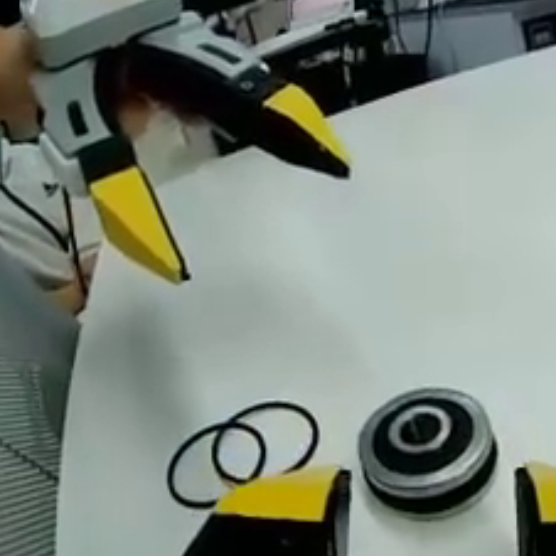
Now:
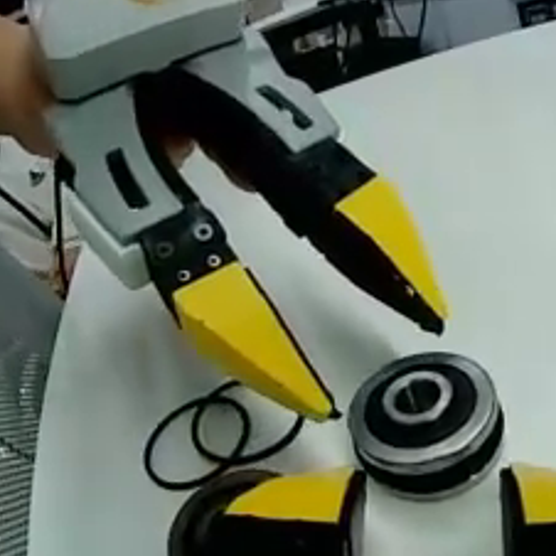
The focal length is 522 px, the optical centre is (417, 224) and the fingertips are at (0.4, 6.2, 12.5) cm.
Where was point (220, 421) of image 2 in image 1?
[238, 446]
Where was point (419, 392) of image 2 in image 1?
[422, 424]
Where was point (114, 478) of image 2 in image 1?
[137, 497]
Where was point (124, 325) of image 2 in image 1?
[143, 346]
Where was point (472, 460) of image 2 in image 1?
[469, 485]
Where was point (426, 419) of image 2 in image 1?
[428, 449]
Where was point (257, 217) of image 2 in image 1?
[264, 234]
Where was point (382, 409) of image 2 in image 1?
[388, 439]
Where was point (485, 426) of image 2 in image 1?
[481, 455]
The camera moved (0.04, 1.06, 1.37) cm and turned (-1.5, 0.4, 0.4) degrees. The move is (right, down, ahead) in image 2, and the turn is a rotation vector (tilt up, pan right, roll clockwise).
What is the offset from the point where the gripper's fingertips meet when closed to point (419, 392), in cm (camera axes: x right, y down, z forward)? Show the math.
Match in image 1: (422, 424)
Lens distortion: too large to triangulate
Depth by eye ≈ 14.4 cm
Right of the camera ≈ 0.1 cm
Down from the camera ≈ 4.8 cm
Offset = (right, down, depth) − fingertips = (0.1, 4.8, 14.4) − (0.4, 6.2, 12.5) = (-0.3, -1.4, 1.9) cm
Would closing now pinch that exact spot? no
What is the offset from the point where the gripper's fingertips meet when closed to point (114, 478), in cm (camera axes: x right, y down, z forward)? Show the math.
Match in image 1: (137, 497)
Lens distortion: too large to triangulate
Depth by eye ≈ 15.3 cm
Right of the camera ≈ -11.2 cm
Down from the camera ≈ 9.4 cm
Offset = (right, down, depth) − fingertips = (-11.2, 9.4, 15.3) − (0.4, 6.2, 12.5) = (-11.6, 3.2, 2.8) cm
Would closing now pinch that exact spot? no
